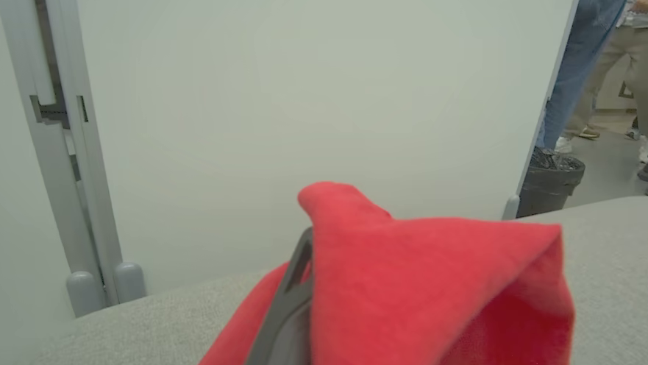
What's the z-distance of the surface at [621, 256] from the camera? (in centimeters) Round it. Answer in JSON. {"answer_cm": 44}
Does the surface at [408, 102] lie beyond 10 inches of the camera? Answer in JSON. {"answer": true}
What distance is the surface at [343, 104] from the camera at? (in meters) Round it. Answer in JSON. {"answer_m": 0.67}
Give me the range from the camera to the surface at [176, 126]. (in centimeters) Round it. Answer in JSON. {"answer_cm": 55}
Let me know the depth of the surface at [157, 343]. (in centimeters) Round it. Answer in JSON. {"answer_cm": 27}
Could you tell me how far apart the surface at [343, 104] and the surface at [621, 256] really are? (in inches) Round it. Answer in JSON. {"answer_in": 18}
